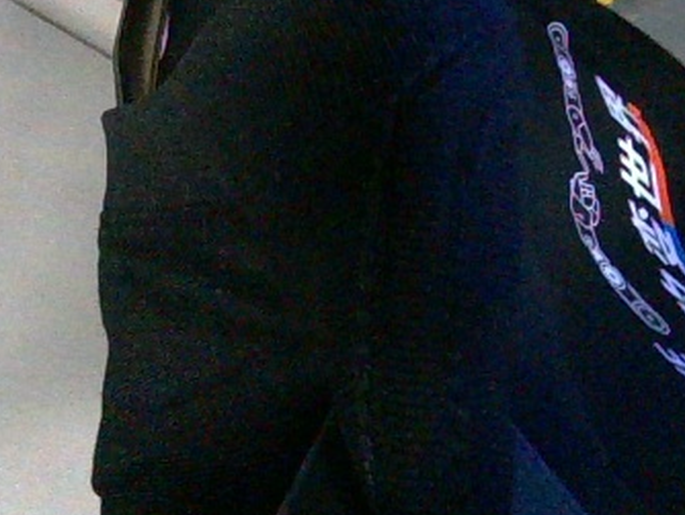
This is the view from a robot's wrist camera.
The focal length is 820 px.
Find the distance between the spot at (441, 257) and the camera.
0.071 m.
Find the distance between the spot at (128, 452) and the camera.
0.129 m.
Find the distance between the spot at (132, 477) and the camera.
0.127 m.
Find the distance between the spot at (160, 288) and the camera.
0.133 m.
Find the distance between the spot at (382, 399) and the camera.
0.072 m.
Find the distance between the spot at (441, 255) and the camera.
0.071 m.
